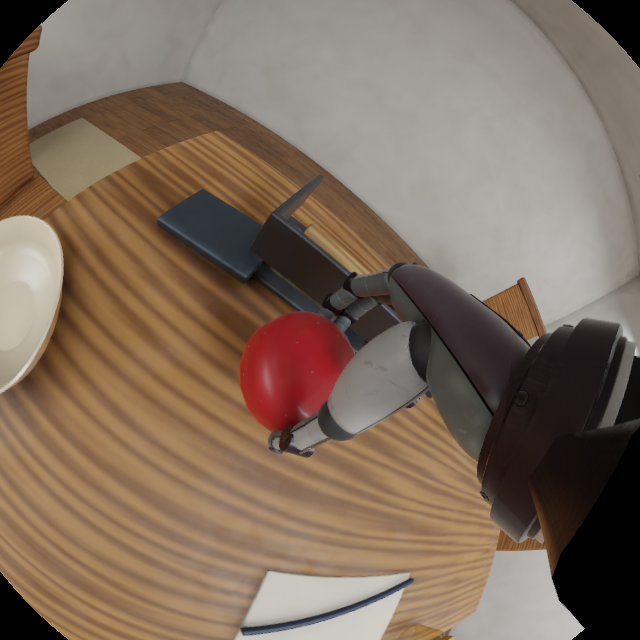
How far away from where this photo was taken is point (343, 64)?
125.1cm

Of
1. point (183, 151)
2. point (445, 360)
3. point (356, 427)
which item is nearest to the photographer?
point (445, 360)

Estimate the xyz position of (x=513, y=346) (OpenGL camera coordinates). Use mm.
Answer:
(55, -8, -54)

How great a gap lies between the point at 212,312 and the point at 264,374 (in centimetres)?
13.8

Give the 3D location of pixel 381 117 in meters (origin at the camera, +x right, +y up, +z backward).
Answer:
(0.528, 1.739, -1.557)

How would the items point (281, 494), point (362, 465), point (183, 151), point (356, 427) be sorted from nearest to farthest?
point (356, 427) < point (281, 494) < point (362, 465) < point (183, 151)

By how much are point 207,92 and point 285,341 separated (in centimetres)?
312.4

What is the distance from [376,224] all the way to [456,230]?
0.838 m

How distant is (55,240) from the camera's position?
0.389 ft

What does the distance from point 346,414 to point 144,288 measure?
23.5 centimetres

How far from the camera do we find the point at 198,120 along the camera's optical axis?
4.581 feet

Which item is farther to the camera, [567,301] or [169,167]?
[567,301]

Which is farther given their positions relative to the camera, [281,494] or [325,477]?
[325,477]

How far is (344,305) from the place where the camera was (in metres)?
0.193

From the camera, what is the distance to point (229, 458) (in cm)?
19.7

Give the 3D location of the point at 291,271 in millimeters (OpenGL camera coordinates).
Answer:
(-31, 52, -259)

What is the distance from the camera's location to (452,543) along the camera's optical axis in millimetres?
299

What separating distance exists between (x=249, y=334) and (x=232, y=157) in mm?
339

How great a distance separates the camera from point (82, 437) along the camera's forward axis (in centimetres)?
12.2

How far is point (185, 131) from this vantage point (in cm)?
127.0

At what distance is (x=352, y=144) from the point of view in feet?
6.019

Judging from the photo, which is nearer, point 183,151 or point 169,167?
point 169,167

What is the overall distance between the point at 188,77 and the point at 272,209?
309.9 centimetres
